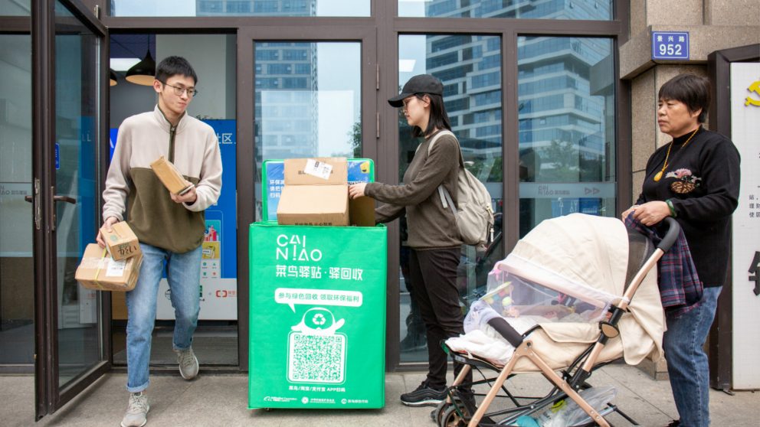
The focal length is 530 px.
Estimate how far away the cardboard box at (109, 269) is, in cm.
277.7
